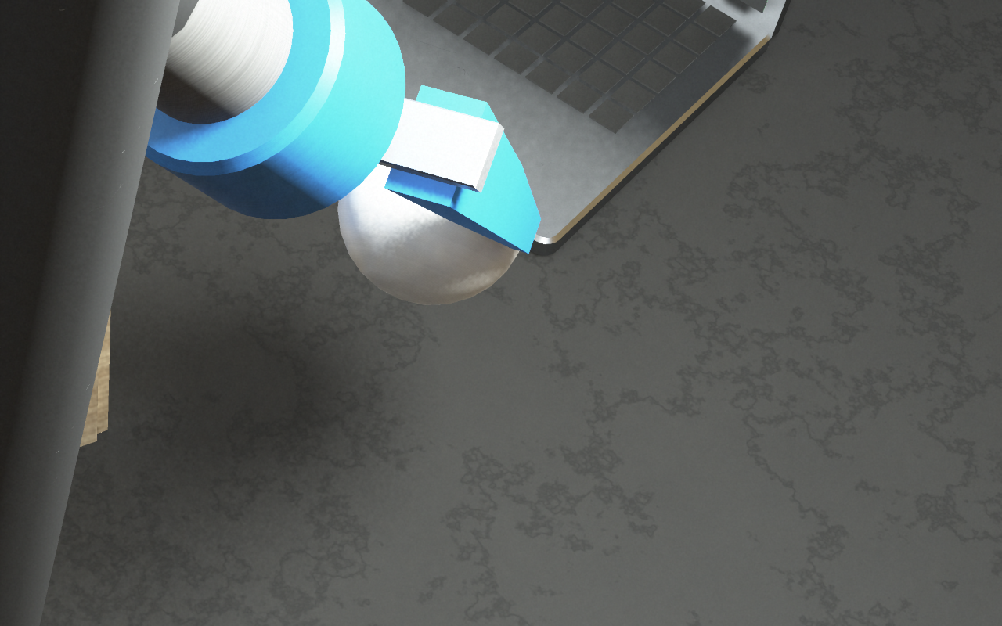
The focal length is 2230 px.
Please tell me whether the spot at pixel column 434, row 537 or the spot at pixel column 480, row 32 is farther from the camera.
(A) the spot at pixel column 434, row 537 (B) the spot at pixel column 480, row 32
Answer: B
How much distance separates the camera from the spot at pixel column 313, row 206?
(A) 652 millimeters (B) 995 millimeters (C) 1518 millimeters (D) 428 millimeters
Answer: A
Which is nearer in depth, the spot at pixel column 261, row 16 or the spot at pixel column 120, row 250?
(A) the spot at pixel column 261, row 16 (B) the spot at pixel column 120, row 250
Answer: B
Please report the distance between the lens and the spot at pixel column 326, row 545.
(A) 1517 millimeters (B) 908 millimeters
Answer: B
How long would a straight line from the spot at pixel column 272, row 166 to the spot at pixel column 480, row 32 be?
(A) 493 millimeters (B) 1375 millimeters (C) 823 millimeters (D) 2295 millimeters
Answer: A
